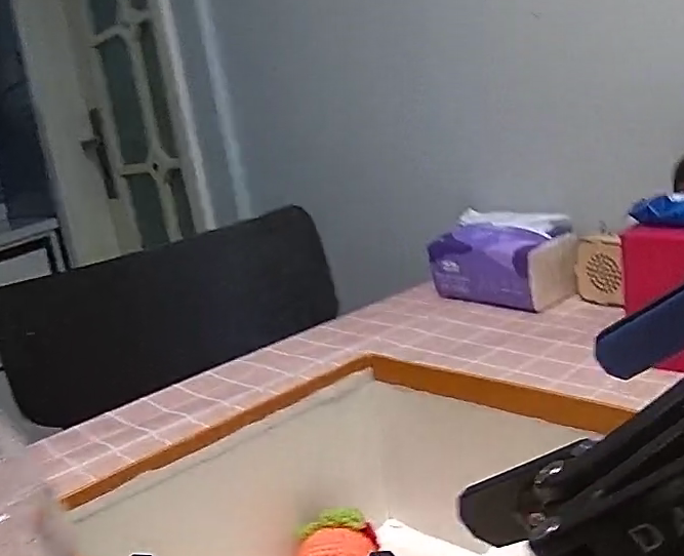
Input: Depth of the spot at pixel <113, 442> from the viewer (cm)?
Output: 63.1 cm
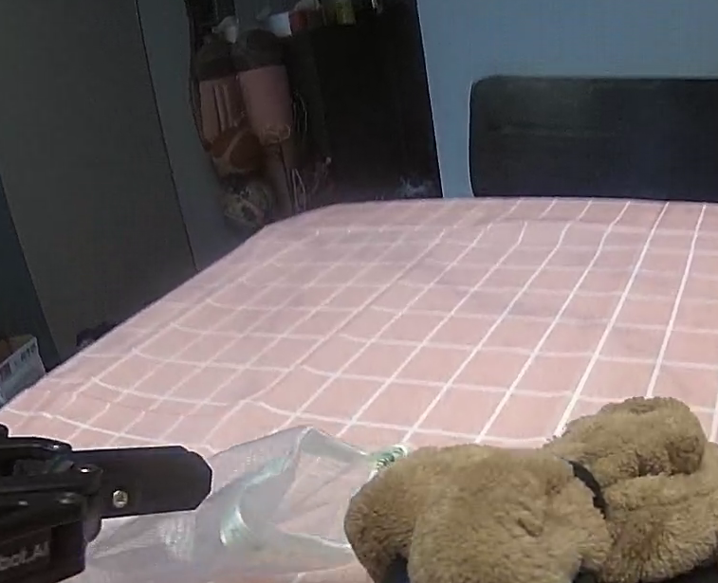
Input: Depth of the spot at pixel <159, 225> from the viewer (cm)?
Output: 271.1 cm
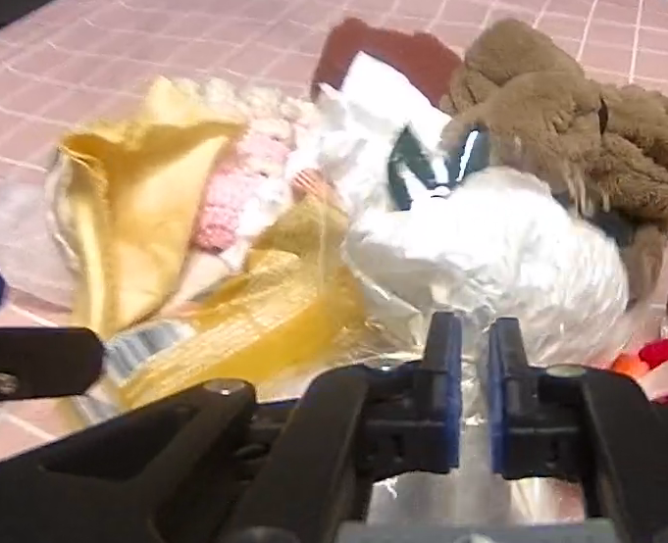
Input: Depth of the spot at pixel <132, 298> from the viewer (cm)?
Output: 26.4 cm
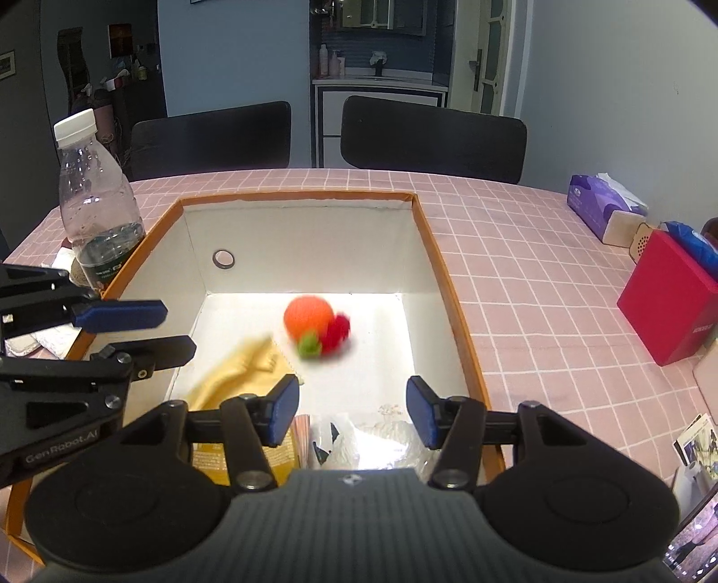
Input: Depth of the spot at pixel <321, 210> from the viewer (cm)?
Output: 27.3 cm
